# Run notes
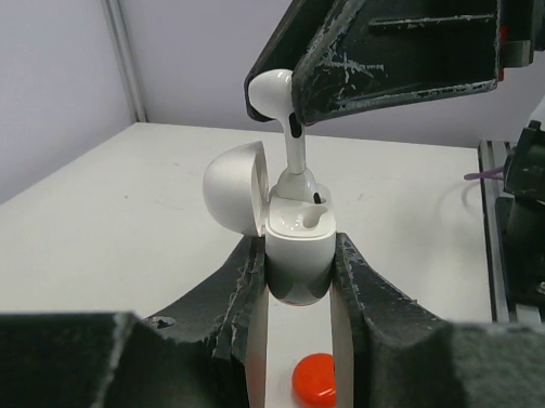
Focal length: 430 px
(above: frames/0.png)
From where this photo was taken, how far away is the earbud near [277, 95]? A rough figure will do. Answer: around 5 inches
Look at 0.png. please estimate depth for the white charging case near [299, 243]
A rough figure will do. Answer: around 5 inches
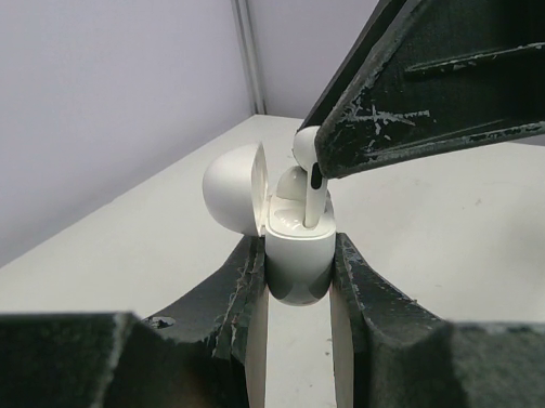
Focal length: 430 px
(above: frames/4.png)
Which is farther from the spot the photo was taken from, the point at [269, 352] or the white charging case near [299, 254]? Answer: the point at [269, 352]
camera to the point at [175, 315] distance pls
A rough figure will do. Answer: around 3 inches
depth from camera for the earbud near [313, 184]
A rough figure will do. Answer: around 5 inches
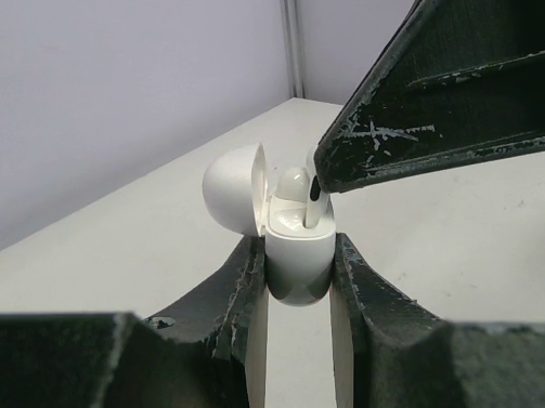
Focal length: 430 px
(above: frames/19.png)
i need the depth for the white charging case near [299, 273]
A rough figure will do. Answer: around 5 inches
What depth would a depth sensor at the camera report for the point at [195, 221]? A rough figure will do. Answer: around 23 inches
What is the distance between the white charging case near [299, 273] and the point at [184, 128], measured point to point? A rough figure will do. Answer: around 28 inches
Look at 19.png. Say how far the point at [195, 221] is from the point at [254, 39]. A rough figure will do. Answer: around 18 inches
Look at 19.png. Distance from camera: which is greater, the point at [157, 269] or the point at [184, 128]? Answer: the point at [184, 128]
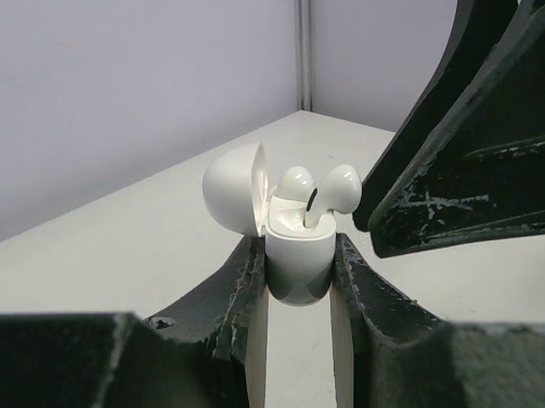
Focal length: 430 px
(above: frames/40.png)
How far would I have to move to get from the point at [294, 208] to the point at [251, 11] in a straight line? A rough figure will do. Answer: around 31 inches
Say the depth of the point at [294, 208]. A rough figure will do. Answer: around 5 inches
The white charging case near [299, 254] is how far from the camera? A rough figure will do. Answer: around 5 inches
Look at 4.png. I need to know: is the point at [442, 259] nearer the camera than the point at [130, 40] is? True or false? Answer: true
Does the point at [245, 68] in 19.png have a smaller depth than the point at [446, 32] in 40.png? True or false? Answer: false
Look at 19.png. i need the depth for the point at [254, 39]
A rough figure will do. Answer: around 34 inches
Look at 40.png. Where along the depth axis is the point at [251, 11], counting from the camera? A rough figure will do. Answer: around 32 inches
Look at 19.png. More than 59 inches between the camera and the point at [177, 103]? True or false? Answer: false
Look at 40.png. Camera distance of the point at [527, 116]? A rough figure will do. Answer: around 4 inches
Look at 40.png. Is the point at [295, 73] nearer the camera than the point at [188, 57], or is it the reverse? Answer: the point at [188, 57]
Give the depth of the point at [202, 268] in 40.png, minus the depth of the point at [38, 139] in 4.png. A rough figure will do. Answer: -5 inches
